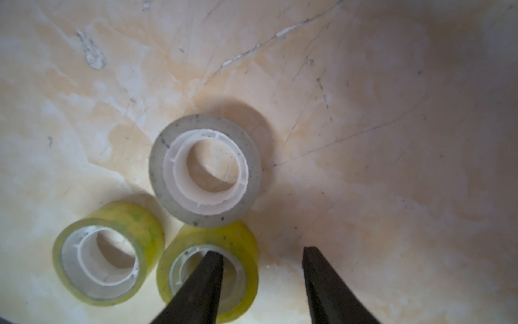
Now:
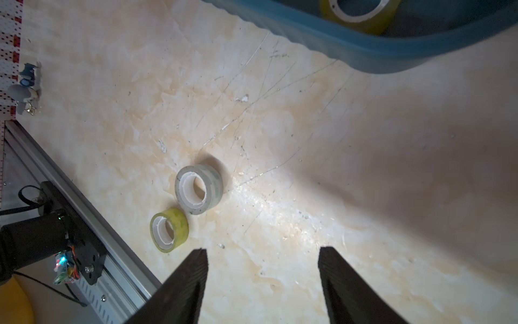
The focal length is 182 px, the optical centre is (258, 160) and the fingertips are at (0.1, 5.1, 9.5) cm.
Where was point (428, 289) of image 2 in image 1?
out of view
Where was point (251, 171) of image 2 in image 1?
[330, 131]
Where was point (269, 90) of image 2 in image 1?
out of view
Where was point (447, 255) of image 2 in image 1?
out of view
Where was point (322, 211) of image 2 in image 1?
[437, 196]
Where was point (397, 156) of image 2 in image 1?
out of view
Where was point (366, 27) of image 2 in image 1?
out of view
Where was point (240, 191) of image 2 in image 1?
[300, 167]
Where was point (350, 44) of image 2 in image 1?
out of view
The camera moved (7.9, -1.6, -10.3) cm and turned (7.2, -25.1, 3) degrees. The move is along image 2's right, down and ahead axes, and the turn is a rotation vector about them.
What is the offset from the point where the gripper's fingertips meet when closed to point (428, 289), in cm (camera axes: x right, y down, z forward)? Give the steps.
Match in image 1: out of view, so can't triangulate
Depth by eye ≈ 12.5 cm
Right of the camera ≈ 11.7 cm
Down from the camera ≈ 8.3 cm
Offset = (right, down, depth) − fingertips = (11.7, 8.3, 12.5) − (0.1, 5.1, 9.5) = (11.6, 3.2, 3.0) cm
Between the fingers? no
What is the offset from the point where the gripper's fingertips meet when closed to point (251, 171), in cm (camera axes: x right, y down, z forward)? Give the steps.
Match in image 1: (330, 131)
Lens distortion: small
Corrected for the turn = (330, 131) rotated by (-7.2, 25.1, -3) degrees = (447, 141)
Disparity in x = 447 − 251 = 196 px
Pixels from centre = 447 − 258 = 189 px
Depth = (focal length × move right − pixels from centre × move ahead) / disparity = (182 × 7.9 − 189 × (-10.3)) / 196 = (1437.8 − (-1946.7)) / 196 = 3384.5 / 196 = 17.3 cm
Right of the camera = (x − centre x) × depth / focal length = (251 − 258) × 17.3 / 182 = -0.7 cm
Down from the camera = (y − centre y) × depth / focal length = (171 − 160) × 17.3 / 182 = 1.0 cm
Offset = (right, down, depth) − fingertips = (-0.7, 1.0, 17.3) − (0.1, 5.1, 9.5) = (-0.8, -4.1, 7.8) cm
Between the fingers? no
